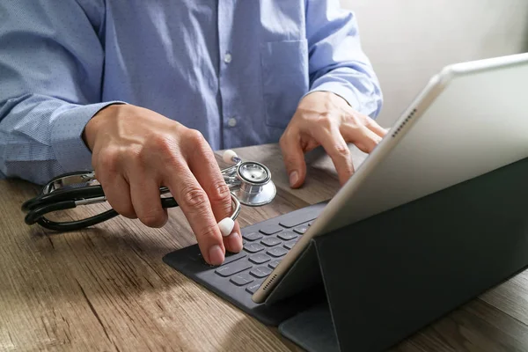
narrower than 13 centimetres, the shirt cuff near (74, 136)? Answer yes or no. -> yes
The length of the keyboard key near (233, 268) is what? -> 3.9 centimetres
how long the stethoscope near (91, 192) in real life -> 31.4 centimetres
Which lies at a shorter distance from the camera: the keyboard near (251, 263) or the shirt cuff near (74, 136)? -> the keyboard
